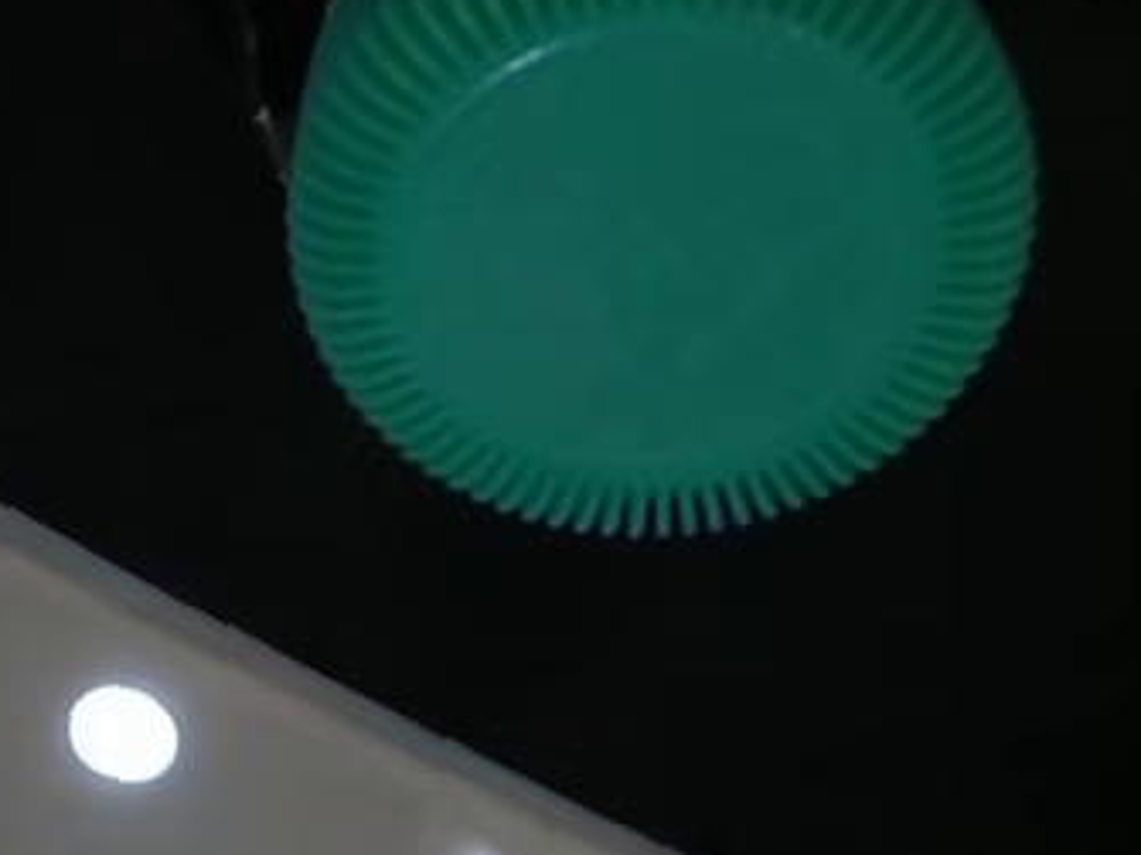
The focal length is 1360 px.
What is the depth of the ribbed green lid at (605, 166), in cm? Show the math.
Actual size ≈ 3.7 cm
Endpoints: (294, 166), (1030, 166)
Size in the image = 1030 - 294 = 736 px
Distance = focal length * actual size / size in the image = 1360 * 3.7 / 736 = 6.8 cm
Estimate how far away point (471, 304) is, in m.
0.069
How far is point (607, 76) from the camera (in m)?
0.064
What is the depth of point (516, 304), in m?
0.069
